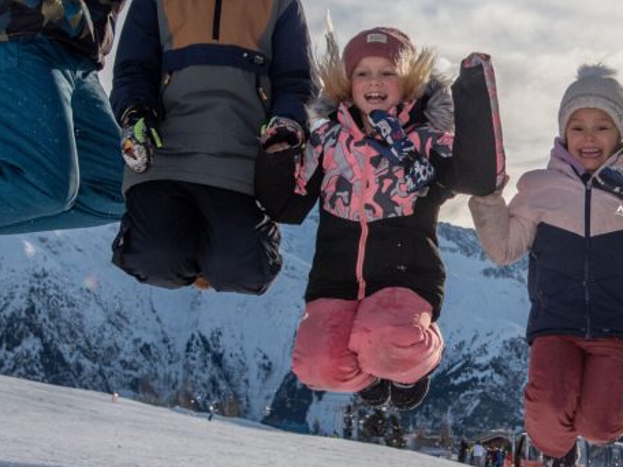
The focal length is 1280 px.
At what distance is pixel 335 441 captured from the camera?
34.1m

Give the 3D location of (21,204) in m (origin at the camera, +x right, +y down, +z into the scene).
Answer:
(-1.12, -0.12, 5.15)

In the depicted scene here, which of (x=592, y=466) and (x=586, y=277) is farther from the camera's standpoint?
(x=592, y=466)

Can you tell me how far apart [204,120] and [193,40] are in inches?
14.7

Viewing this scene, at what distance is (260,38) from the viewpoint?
5.72 metres

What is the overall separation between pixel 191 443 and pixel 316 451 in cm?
445

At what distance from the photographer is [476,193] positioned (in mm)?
5457

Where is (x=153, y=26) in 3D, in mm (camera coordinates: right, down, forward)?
(-695, -922, 5774)

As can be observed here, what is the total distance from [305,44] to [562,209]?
141 cm

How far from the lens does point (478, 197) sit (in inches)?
222

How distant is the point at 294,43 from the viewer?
5747 millimetres

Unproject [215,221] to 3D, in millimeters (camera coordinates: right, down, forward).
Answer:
(-409, -51, 5588)

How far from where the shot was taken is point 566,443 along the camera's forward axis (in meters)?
5.95

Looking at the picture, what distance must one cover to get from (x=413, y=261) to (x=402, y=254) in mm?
56

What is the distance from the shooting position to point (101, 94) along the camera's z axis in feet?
18.6

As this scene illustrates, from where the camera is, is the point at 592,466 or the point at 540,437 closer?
the point at 540,437

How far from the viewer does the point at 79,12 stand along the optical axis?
17.3 feet

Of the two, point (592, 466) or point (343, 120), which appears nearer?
point (343, 120)

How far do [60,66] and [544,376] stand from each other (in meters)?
2.56

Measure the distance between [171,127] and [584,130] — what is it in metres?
1.89

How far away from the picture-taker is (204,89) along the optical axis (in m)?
5.64
